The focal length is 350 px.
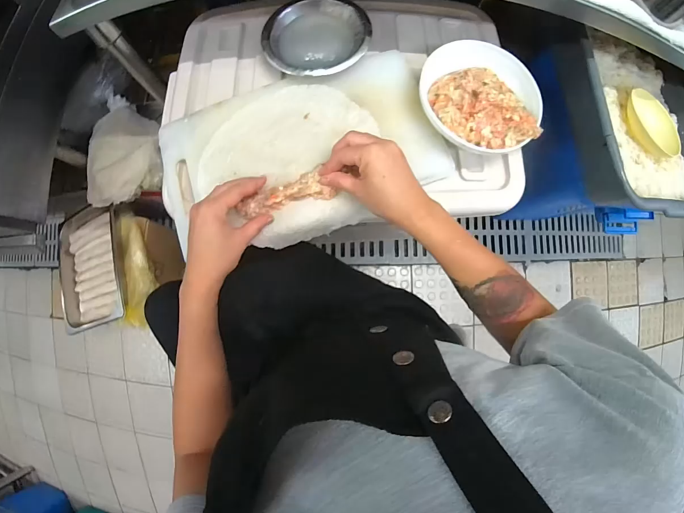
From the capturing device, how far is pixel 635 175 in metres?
0.457

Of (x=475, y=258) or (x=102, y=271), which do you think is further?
(x=102, y=271)

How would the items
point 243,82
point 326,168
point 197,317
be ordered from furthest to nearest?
1. point 243,82
2. point 326,168
3. point 197,317

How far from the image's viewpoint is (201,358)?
344 mm

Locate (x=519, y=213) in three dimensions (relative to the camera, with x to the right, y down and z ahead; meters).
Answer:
(0.627, -0.153, 1.124)

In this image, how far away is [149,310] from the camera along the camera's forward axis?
1.944 ft

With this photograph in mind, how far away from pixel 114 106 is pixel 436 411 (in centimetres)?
94.9

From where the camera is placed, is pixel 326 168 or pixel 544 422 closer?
pixel 544 422

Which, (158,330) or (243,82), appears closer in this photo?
(243,82)

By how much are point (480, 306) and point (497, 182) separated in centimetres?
19.5

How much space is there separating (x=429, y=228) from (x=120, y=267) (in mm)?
748

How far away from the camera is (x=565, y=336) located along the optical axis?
217 millimetres

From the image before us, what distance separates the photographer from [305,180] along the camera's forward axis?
41.7cm

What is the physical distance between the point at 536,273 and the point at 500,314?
944mm

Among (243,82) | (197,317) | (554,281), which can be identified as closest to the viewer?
(197,317)

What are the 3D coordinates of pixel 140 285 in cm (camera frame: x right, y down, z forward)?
(-49.0, 6.9, 74.7)

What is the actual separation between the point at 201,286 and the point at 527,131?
423 mm

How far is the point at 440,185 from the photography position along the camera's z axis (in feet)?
1.475

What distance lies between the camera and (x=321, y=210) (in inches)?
16.65

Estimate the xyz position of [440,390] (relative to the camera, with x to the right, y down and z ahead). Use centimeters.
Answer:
(5.8, 8.1, 19.5)

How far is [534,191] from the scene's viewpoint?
1126 millimetres

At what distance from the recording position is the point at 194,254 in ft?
1.145

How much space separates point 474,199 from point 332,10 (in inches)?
13.85
